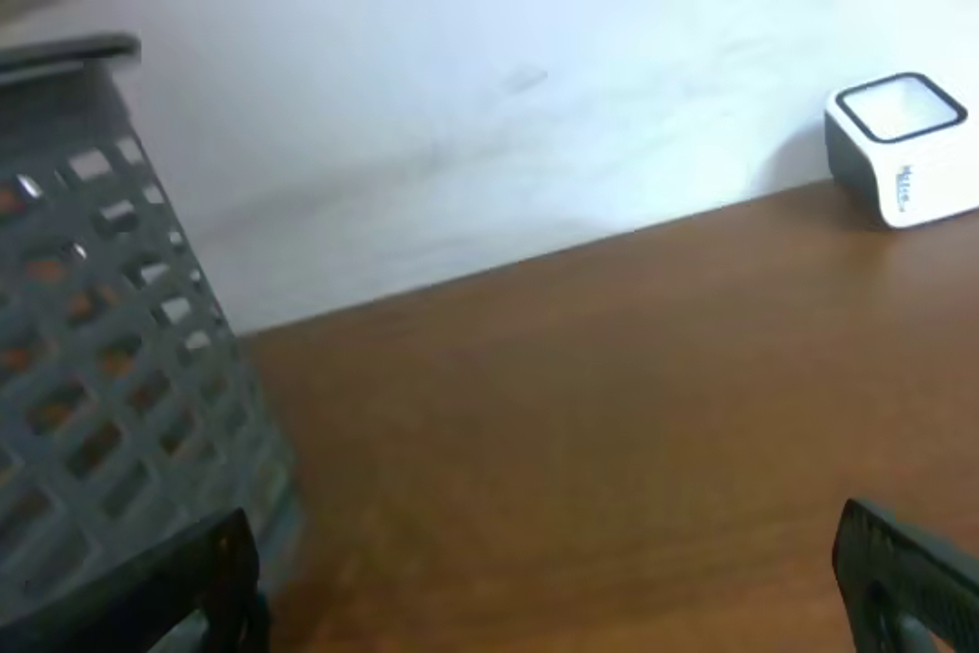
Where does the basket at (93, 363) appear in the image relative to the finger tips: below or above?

above

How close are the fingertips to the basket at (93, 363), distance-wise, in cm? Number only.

23.6

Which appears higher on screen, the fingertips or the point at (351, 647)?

the fingertips

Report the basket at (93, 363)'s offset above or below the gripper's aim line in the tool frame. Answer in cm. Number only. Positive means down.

4.6

